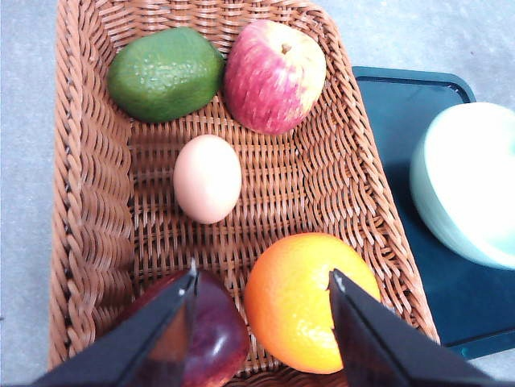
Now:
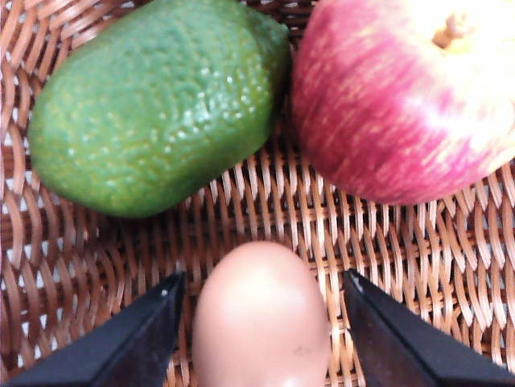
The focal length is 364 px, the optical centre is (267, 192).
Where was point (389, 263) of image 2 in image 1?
[272, 174]
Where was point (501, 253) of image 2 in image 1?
[321, 161]
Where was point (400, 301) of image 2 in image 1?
[278, 193]
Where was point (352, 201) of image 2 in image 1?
[253, 141]
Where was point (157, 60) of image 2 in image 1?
[175, 43]
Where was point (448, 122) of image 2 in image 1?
[281, 70]
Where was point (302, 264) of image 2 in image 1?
[228, 145]
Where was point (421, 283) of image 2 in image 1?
[288, 185]
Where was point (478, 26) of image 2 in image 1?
[291, 46]
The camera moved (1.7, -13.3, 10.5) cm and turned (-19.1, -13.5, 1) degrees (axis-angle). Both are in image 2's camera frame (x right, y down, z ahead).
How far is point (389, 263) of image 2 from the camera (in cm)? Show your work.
Match in image 1: (272, 174)
Lens distortion: small
With the camera's turn undone = (272, 174) rotated by (19.1, 13.5, -1) degrees = (363, 41)
Parallax in y = 41 - 263 = -222 px
Pixels from centre = 41 - 192 = -151 px
Depth = (focal length * move down - pixels from centre * move ahead) / parallax = (364 * (-13.3) - (-151) * 10.5) / (-222) = (-4841.2 - (-1585.5)) / (-222) = -3255.7 / (-222) = 14.7 cm
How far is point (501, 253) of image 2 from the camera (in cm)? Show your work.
Match in image 1: (321, 161)
Lens distortion: small
With the camera's turn undone = (321, 161) rotated by (19.1, 13.5, -1) degrees = (423, 20)
Parallax in y = 20 - 253 = -233 px
Pixels from centre = 20 - 192 = -172 px
Depth = (focal length * move down - pixels from centre * move ahead) / parallax = (364 * (-13.3) - (-172) * 10.5) / (-233) = (-4841.2 - (-1806)) / (-233) = -3035.2 / (-233) = 13.0 cm
